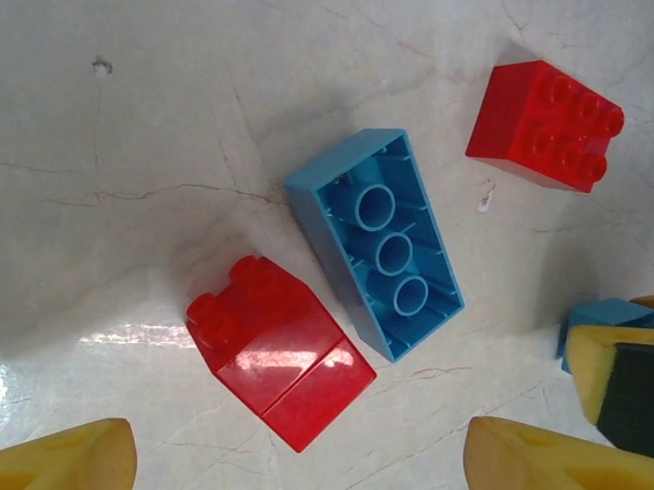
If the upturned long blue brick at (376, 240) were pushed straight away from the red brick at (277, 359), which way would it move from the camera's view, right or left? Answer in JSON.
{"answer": "right"}
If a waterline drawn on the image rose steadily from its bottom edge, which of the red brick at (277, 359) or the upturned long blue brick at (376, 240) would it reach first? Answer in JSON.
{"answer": "the red brick"}
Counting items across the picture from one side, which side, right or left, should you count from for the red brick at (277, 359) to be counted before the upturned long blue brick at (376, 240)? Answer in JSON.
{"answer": "left"}
